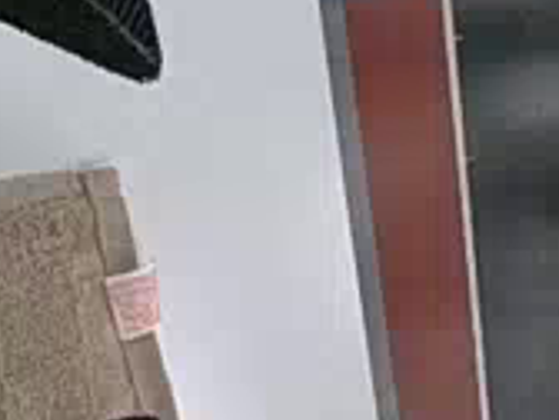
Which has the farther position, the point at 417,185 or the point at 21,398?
the point at 417,185

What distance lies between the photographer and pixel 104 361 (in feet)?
0.967

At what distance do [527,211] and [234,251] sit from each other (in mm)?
3909

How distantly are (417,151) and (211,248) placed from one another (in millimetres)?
2381

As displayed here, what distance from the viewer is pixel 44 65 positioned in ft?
0.961

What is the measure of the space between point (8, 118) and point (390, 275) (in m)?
2.228

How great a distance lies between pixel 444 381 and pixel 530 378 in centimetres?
141.9

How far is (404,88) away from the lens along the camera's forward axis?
2.581 m

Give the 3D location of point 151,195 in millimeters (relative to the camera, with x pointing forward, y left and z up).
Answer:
(336, 54, 6)

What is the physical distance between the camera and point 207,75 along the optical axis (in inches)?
14.41

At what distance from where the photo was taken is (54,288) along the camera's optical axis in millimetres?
277

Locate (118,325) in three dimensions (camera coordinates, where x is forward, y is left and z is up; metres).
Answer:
(0.298, 0.061, -0.045)

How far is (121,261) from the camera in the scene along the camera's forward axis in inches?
11.80

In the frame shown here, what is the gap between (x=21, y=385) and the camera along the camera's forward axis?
26.5 centimetres

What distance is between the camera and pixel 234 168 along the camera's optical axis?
0.383 meters

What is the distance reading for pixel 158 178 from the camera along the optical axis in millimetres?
338

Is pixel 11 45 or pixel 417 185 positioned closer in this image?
pixel 11 45

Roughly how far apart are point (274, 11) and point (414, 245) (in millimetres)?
2295

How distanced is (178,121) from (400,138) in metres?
2.248

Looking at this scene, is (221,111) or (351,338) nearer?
(221,111)

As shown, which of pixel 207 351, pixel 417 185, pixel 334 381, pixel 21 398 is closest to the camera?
pixel 21 398

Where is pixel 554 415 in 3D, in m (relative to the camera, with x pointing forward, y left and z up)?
(4.513, -1.819, -1.373)

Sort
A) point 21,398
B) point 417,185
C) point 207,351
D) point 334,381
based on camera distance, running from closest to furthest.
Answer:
point 21,398
point 207,351
point 334,381
point 417,185
